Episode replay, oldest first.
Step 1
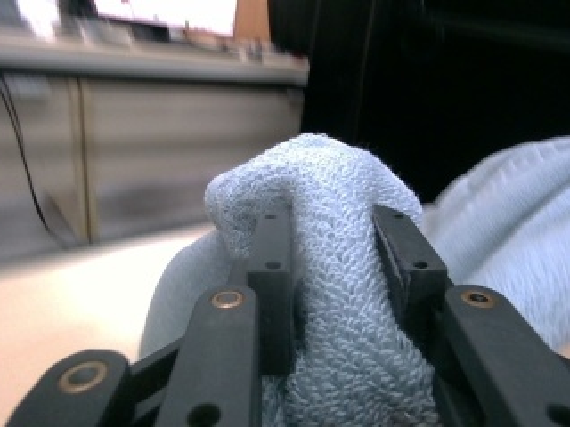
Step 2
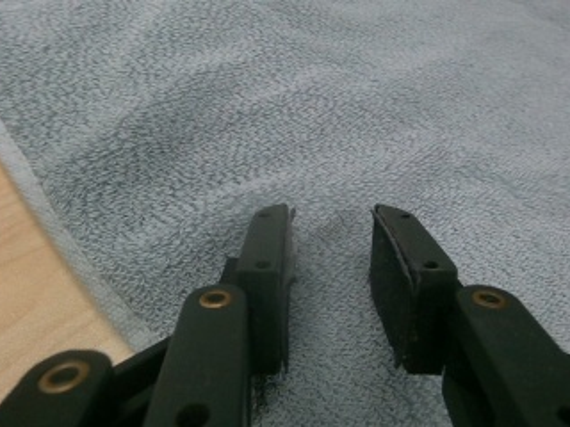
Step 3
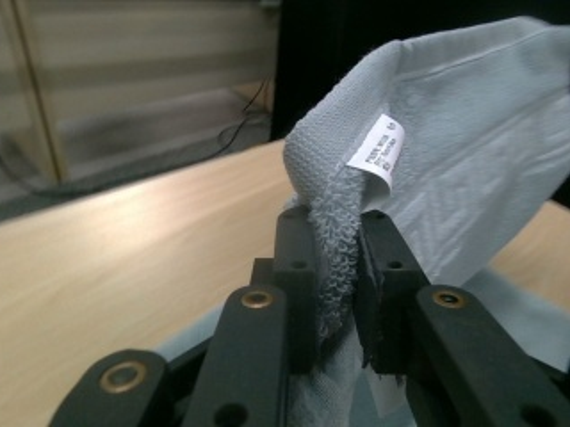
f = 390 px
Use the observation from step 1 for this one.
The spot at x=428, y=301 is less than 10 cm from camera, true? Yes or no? yes
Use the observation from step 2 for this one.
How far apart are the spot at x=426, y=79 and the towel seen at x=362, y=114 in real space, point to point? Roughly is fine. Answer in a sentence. The vector from the spot at x=426, y=79 to the towel seen at x=362, y=114 has a length of 5 cm.
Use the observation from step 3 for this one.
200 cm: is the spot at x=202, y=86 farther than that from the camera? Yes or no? no
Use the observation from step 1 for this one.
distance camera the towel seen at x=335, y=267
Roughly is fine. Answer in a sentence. The distance between the lens and the towel seen at x=335, y=267 is 9 cm.
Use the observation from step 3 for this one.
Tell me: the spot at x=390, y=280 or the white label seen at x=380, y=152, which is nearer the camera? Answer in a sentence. Between the spot at x=390, y=280 and the white label seen at x=380, y=152, the one closer to the camera is the spot at x=390, y=280.
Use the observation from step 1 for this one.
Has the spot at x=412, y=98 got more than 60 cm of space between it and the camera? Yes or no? yes
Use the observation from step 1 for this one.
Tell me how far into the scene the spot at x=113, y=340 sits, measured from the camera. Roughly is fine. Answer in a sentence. The estimated depth of the spot at x=113, y=340 from the camera is 35 cm.
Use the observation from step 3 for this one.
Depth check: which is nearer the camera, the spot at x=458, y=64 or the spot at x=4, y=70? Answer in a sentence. In the comparison between the spot at x=458, y=64 and the spot at x=4, y=70, the closer to the camera is the spot at x=458, y=64.
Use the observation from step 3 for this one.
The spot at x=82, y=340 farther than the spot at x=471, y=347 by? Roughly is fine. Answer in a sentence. From the camera, the spot at x=82, y=340 is more distant than the spot at x=471, y=347 by 21 cm.
